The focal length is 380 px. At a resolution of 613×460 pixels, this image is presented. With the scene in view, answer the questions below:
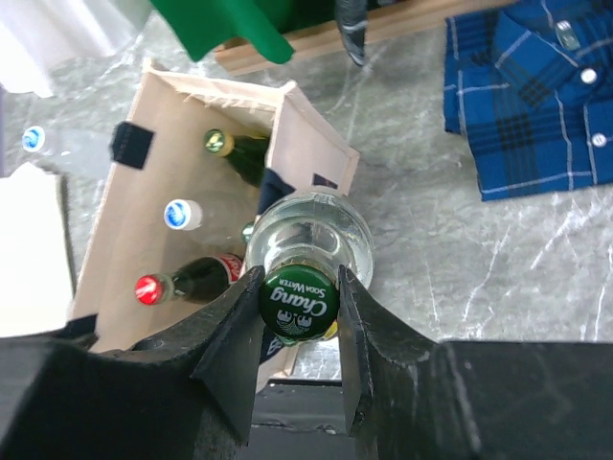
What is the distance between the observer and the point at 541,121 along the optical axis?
0.43 metres

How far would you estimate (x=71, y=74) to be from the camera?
0.71 meters

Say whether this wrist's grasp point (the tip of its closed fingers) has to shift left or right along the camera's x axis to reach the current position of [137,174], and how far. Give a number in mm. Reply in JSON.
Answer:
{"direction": "left", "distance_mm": 165}

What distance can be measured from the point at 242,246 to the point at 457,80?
34.1 centimetres

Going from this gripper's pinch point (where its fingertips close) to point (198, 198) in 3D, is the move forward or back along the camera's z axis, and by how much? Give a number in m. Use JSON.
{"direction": "forward", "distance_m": 0.250}

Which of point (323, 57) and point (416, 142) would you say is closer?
point (416, 142)

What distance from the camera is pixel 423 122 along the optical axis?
506mm

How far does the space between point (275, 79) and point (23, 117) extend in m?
0.55

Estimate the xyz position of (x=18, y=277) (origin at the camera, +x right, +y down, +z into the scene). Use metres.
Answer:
(-0.561, 0.094, 0.707)

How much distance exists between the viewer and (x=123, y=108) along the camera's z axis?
26.17 inches

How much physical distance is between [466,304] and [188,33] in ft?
1.49

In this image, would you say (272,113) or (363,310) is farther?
(272,113)

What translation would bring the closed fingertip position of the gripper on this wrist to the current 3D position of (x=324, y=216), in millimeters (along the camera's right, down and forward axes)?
(10, -24, 17)

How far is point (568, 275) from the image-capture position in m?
0.45

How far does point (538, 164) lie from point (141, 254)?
46.0 cm

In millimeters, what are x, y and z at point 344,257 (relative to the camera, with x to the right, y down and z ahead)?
(13, 12, 157)

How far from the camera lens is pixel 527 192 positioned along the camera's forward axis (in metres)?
0.45

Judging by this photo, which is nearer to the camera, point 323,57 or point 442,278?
point 442,278

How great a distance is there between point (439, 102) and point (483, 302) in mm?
268

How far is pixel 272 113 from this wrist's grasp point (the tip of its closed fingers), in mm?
249

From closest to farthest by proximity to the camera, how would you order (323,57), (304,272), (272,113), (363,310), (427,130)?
(363,310), (304,272), (272,113), (427,130), (323,57)

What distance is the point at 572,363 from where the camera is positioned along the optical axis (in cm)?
3.4

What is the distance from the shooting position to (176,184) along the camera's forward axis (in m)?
0.41

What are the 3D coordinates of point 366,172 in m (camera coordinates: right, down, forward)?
(0.074, -0.077, 0.528)

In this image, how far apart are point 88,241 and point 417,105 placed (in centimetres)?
60.5

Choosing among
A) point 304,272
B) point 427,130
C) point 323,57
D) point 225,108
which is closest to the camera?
point 304,272

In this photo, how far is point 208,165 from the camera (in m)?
0.45
